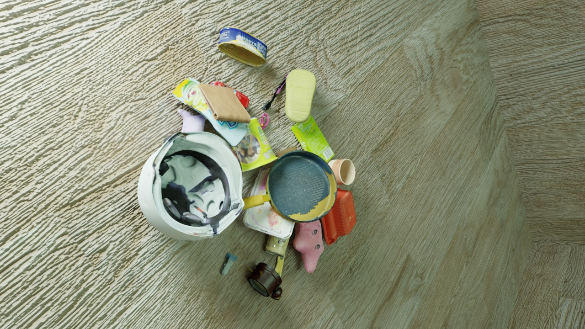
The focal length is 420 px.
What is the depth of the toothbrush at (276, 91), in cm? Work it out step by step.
Edge pixels: (287, 75), (262, 109)
Real size across the line of sight ~ 12.6 cm
Size in pixels = sqrt((287 - 262)**2 + (109 - 75)**2) = 42 px
Depth = focal length * real size / size in pixels = 420 * 12.6 / 42 = 126.0 cm
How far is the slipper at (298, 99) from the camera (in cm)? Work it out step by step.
Edge pixels: (301, 68), (298, 122)
Real size across the line of sight ~ 16.2 cm
Size in pixels = sqrt((301 - 298)**2 + (122 - 68)**2) = 54 px
Depth = focal length * real size / size in pixels = 420 * 16.2 / 54 = 126.0 cm
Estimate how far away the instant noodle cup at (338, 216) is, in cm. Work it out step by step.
Edge pixels: (352, 194), (325, 243)
Real size across the line of sight ~ 18.0 cm
Size in pixels = sqrt((352 - 325)**2 + (243 - 194)**2) = 56 px
Depth = focal length * real size / size in pixels = 420 * 18.0 / 56 = 135.0 cm
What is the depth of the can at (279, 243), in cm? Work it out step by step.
Edge pixels: (291, 233), (284, 256)
Real size across the line of sight ~ 6.7 cm
Size in pixels = sqrt((291 - 284)**2 + (256 - 233)**2) = 24 px
Depth = focal length * real size / size in pixels = 420 * 6.7 / 24 = 117.2 cm
